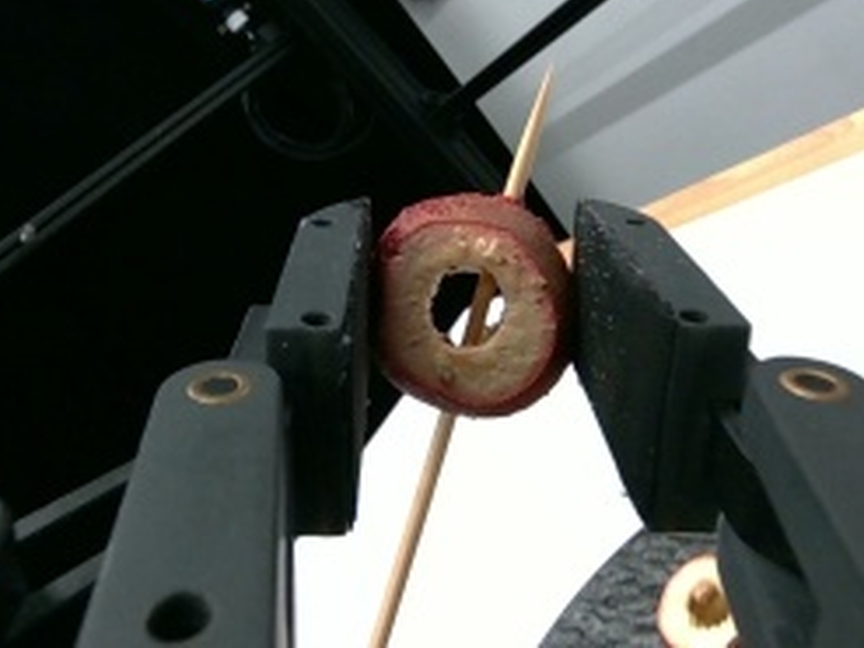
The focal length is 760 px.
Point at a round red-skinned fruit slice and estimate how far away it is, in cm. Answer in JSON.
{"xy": [459, 236], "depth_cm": 10.7}
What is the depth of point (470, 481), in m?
0.398
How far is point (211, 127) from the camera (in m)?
1.527
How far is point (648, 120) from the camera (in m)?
1.739
